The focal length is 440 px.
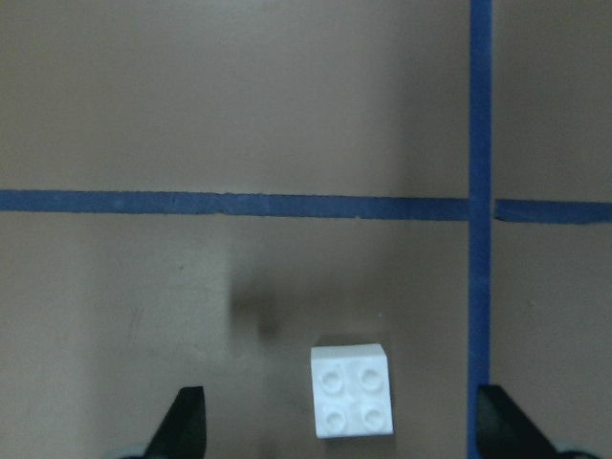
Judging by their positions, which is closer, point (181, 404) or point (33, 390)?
point (181, 404)

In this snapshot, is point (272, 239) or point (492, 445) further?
point (272, 239)

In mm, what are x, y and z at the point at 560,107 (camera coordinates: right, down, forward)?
(110, -53, 193)

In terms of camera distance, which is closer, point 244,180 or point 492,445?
point 492,445

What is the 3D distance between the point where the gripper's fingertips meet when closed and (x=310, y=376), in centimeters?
4.0

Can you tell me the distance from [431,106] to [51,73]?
17.1 centimetres

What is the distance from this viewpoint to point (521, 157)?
194mm

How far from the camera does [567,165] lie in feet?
0.636

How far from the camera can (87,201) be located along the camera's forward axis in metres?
0.199

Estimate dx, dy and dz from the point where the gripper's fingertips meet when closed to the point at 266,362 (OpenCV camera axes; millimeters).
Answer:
(-31, 2, 38)

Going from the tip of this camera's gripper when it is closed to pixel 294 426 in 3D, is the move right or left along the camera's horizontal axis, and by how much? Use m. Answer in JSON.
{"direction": "left", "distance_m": 0.019}

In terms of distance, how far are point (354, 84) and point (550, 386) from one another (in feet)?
0.523

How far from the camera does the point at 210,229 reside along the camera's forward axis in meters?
0.198

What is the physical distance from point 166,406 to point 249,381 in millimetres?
39

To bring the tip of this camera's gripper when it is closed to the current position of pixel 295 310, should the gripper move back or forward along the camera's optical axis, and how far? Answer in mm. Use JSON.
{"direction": "forward", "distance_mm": 37}

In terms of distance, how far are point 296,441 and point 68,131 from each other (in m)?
0.173

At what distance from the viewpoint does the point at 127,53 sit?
0.648 ft

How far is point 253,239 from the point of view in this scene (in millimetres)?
198

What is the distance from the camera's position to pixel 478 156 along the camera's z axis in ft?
0.637

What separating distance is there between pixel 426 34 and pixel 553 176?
0.274 feet

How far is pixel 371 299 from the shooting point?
0.196 meters

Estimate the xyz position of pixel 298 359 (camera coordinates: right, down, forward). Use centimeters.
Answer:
(-0.5, 5.8, 19.8)

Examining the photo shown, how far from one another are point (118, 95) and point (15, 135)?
1.98 inches

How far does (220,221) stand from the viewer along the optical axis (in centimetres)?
19.8

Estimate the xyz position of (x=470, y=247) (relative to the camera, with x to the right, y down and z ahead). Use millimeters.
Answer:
(71, 8, 195)
